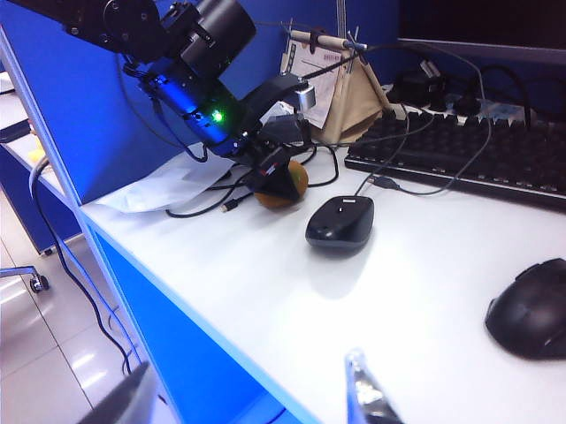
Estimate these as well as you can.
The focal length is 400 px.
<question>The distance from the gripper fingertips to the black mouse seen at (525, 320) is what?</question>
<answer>Roughly 0.279 meters</answer>
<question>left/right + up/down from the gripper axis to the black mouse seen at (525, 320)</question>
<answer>Right 0.182 meters, down 0.144 meters</answer>
